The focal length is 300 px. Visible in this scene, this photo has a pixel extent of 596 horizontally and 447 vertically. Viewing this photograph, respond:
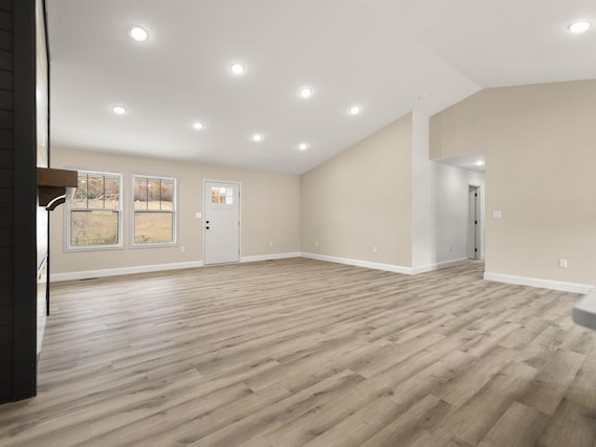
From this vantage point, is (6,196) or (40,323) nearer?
(6,196)

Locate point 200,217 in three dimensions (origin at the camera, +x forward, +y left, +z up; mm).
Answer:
(6817, 2186, 141)

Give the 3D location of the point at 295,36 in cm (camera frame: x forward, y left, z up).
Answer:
(347, 2, 214)

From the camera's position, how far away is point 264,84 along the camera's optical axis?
4275 mm

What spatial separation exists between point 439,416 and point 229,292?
329 cm

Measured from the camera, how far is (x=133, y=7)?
2870mm

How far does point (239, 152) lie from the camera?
6.47 metres

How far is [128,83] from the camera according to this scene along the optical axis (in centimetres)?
387

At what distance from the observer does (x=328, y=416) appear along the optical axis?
1.63m

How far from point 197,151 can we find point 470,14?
4.88 m

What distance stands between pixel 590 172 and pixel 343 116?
12.3 feet

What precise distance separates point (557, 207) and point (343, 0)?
4.27 meters

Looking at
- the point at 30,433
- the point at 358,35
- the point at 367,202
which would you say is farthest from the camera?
the point at 367,202

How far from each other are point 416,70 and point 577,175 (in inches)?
110

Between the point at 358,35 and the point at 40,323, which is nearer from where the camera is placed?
the point at 40,323

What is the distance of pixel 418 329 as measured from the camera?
2927 millimetres

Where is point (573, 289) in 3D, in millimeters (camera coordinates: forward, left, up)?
(4422, -4025, -964)

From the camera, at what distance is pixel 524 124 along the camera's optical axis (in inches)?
191

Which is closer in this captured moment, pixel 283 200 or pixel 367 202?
pixel 367 202

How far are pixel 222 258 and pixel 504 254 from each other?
18.6 feet

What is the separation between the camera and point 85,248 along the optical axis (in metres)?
5.41

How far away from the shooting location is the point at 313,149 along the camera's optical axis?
6874mm

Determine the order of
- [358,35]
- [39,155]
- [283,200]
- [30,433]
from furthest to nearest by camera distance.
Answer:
[283,200]
[358,35]
[39,155]
[30,433]
